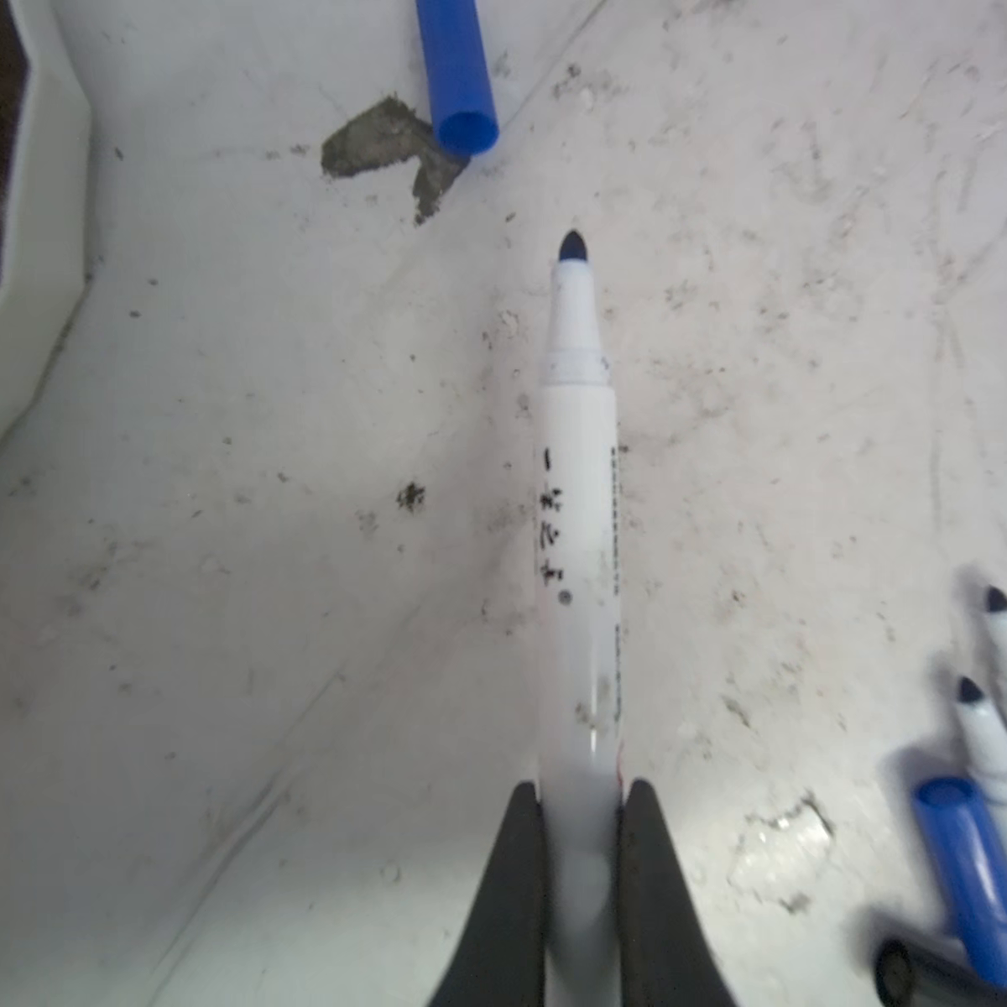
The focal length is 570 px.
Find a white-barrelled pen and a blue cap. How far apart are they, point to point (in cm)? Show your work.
White-barrelled pen: pixel (576, 554), depth ≈ 8.5 cm
Blue cap: pixel (950, 809), depth ≈ 11.7 cm
Offset in the image plane ≈ 9.3 cm
Depth offset = 11.7 − 8.5 = 3.2 cm
Distance = √(offset in the image plane² + depth offset²) = √(9.3² + 3.2²) = 9.8 cm
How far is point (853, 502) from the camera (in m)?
0.13
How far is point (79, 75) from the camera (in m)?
0.12
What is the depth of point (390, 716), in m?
0.12
